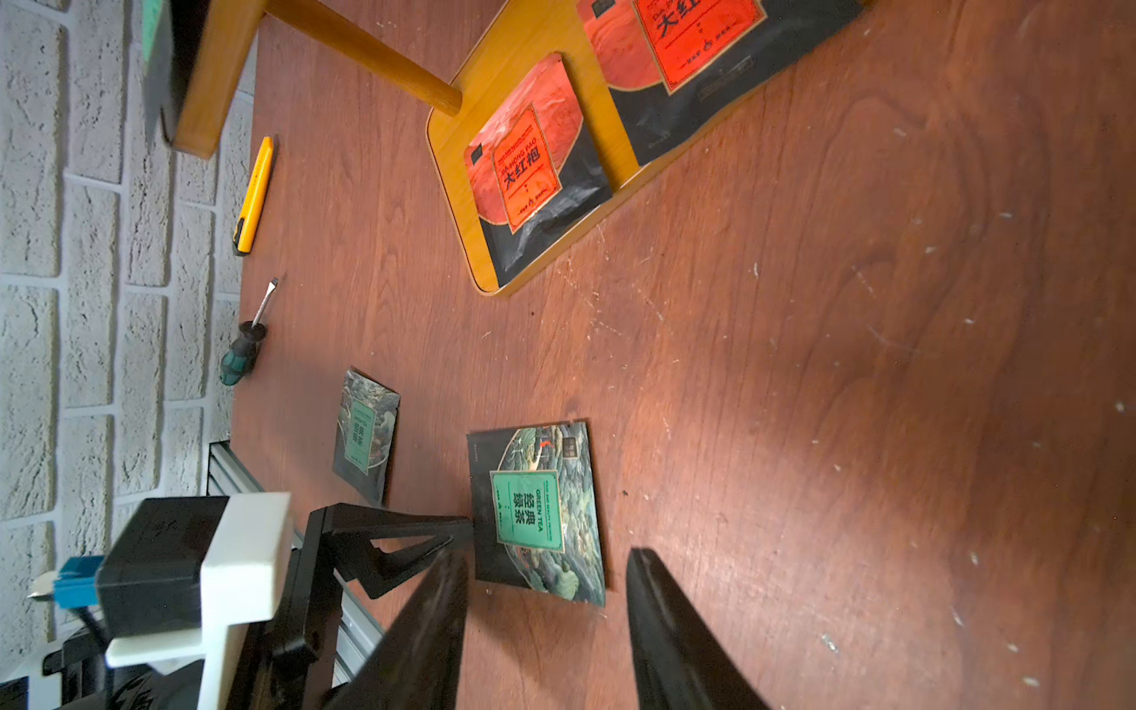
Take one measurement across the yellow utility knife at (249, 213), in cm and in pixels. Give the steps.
Physical span ~ 15.0 cm
Edge pixels: (238, 256), (271, 138)
Span in the image = sqrt((271 - 238)**2 + (256 - 138)**2) = 123 px
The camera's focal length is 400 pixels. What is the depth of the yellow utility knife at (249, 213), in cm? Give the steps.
Depth = focal length * physical span / span in the image = 400 * 15.0 / 123 = 48.8 cm
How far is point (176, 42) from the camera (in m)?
0.11
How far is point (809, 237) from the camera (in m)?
0.14
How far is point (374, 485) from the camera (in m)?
0.32
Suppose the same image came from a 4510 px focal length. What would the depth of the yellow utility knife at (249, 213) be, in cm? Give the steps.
Depth = focal length * physical span / span in the image = 4510 * 15.0 / 123 = 550.0 cm
